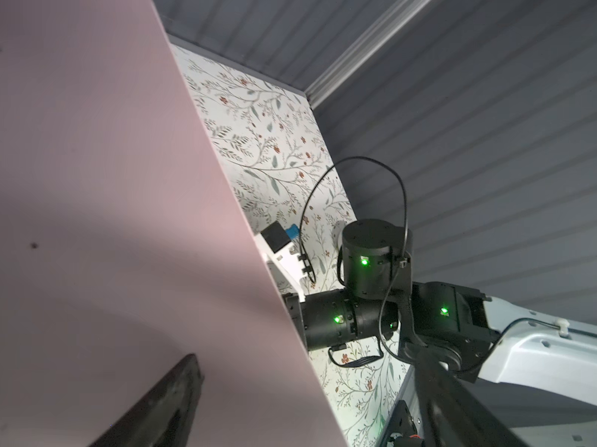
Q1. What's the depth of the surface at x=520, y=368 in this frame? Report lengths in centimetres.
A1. 21.7 cm.

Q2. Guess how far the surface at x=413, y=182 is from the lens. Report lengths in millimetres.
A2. 633 mm.

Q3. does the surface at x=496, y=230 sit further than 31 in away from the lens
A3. No.

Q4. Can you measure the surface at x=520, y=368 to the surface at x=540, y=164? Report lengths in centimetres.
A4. 45.7 cm.

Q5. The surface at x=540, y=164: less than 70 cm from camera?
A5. Yes.

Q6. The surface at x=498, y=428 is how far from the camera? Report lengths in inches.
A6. 2.4 in.

